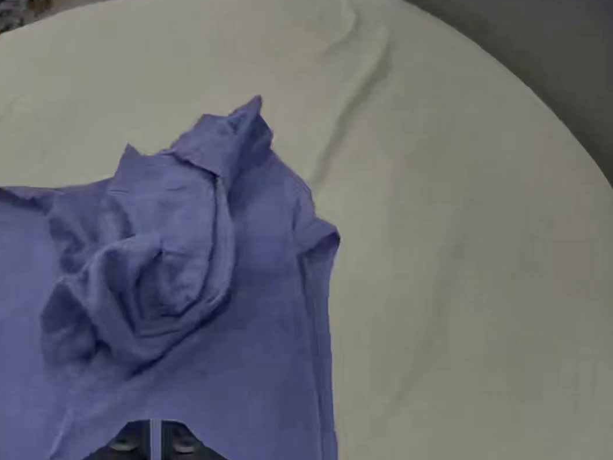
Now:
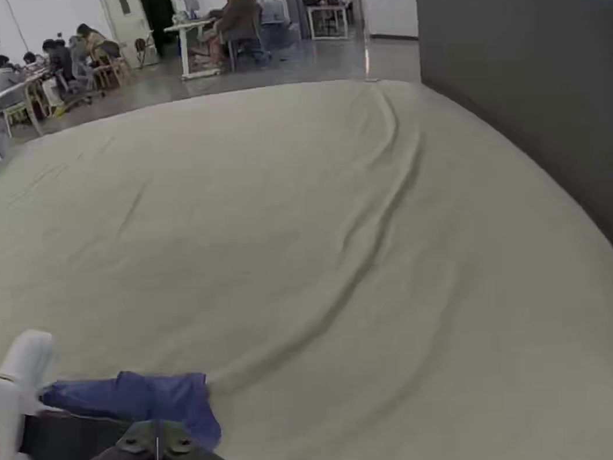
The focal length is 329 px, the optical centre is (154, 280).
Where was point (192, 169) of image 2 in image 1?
[81, 65]
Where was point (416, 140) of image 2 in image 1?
[386, 36]
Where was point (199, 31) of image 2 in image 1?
out of view
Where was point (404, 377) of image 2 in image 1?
[380, 391]
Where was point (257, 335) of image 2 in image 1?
hidden
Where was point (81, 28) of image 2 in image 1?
out of view
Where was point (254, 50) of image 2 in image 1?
out of view
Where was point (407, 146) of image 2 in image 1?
[373, 39]
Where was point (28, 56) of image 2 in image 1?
out of view
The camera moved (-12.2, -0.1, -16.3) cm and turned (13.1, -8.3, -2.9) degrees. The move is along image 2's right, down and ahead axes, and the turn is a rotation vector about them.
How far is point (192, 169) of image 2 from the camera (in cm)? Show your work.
Match in image 1: (81, 65)
Lens distortion: too large to triangulate
Estimated depth ≈ 74.5 cm
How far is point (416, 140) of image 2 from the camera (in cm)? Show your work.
Match in image 1: (386, 36)
Lens distortion: too large to triangulate
Estimated depth ≈ 59.1 cm
